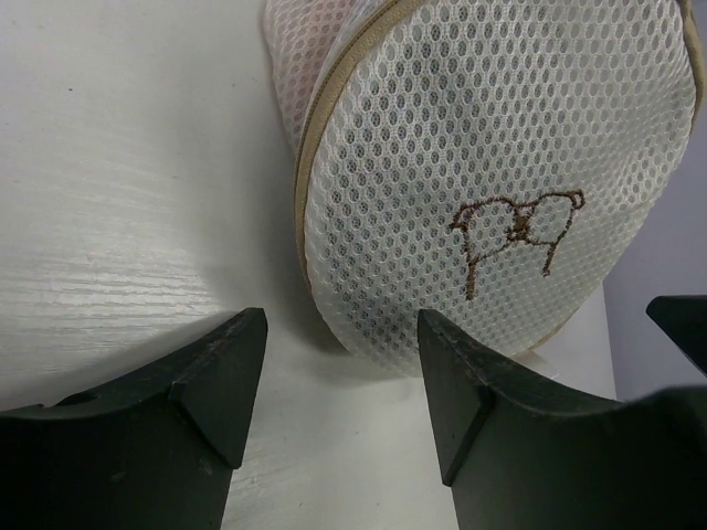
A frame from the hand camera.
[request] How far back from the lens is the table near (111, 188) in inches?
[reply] around 4.6 inches
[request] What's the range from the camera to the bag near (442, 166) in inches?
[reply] around 5.2 inches
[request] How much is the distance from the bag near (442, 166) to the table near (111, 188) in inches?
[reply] around 3.7 inches
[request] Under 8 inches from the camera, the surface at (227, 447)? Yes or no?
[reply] yes
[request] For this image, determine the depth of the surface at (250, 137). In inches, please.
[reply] around 6.2 inches
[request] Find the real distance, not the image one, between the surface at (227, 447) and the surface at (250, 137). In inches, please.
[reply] around 4.2 inches
